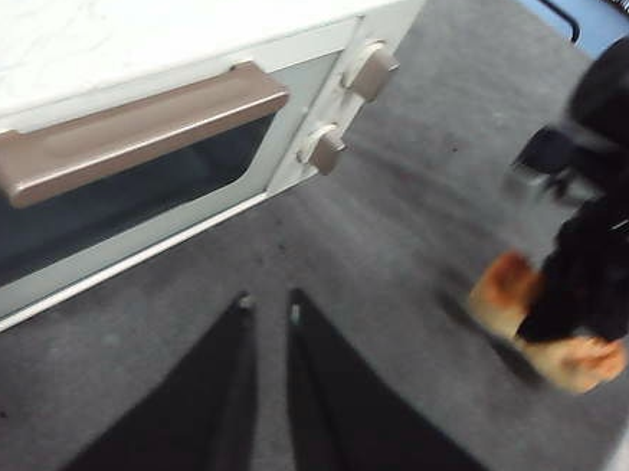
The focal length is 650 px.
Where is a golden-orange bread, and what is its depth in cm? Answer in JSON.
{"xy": [500, 300], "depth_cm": 46.4}
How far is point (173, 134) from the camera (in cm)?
25.9
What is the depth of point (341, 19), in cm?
34.8
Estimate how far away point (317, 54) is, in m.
0.358
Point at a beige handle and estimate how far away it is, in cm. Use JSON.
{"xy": [36, 166], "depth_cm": 22.4}
